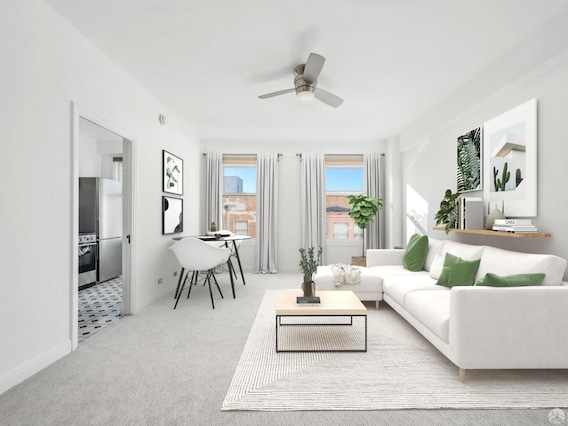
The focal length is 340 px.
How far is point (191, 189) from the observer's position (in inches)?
233

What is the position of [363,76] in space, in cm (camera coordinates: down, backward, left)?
(-145, -354, -85)

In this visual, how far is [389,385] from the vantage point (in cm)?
210

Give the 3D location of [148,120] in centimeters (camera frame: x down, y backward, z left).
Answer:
(-112, -414, 164)

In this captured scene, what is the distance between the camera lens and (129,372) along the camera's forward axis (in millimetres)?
2353

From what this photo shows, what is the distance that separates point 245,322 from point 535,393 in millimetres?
2402

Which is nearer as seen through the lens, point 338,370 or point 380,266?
point 338,370

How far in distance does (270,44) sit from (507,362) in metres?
2.95

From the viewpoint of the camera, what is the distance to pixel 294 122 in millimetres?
5329

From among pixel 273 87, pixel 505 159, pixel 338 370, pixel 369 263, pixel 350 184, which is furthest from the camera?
pixel 350 184

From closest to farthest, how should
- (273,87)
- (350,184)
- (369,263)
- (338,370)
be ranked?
1. (338,370)
2. (273,87)
3. (369,263)
4. (350,184)

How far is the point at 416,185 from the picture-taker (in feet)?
17.5

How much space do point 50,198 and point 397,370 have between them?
276 cm

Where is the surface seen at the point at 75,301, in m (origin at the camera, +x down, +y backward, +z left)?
(0.71, -2.76, 1.67)

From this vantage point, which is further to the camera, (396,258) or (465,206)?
(396,258)

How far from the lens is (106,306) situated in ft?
13.7

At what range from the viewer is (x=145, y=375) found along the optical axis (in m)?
2.30

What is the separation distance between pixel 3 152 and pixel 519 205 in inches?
152

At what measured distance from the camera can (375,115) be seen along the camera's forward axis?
4918 millimetres

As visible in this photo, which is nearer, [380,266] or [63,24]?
[63,24]

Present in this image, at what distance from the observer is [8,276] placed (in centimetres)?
216

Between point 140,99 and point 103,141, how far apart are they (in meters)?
3.14

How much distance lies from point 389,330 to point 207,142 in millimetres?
4954
